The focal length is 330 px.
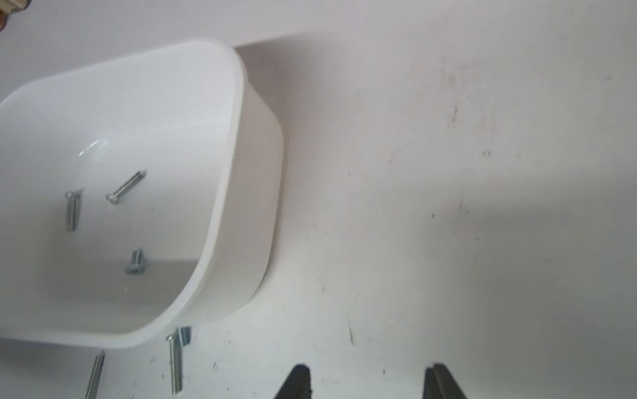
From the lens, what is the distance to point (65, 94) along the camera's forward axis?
29.6 centimetres

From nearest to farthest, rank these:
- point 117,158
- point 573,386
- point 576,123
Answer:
1. point 573,386
2. point 576,123
3. point 117,158

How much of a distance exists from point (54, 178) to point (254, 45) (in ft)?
0.68

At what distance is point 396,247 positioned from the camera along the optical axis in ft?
0.63

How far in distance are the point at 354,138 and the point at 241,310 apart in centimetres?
12.8

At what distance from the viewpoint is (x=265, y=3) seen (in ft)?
1.01

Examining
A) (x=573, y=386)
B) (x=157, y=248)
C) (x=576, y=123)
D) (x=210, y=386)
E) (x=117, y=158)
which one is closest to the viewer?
(x=573, y=386)

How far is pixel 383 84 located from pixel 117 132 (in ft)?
0.80

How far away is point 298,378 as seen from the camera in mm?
90

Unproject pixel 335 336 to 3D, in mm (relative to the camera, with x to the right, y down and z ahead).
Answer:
(11, 73, 192)

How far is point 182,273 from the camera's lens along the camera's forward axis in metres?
0.25

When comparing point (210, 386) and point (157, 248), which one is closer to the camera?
point (210, 386)

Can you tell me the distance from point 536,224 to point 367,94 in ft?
0.44

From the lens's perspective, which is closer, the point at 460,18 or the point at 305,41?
the point at 460,18

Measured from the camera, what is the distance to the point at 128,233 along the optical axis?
0.925 ft

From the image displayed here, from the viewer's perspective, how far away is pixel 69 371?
265mm

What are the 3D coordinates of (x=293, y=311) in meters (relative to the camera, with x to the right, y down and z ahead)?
(-0.013, 0.063, 0.207)

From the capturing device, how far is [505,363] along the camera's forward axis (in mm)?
153

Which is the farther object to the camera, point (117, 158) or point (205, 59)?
point (117, 158)

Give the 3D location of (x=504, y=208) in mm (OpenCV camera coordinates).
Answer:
(105, 5, 174)

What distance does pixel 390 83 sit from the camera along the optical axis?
228 mm

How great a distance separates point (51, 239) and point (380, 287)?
0.29 m

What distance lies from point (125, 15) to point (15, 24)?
8.34 inches
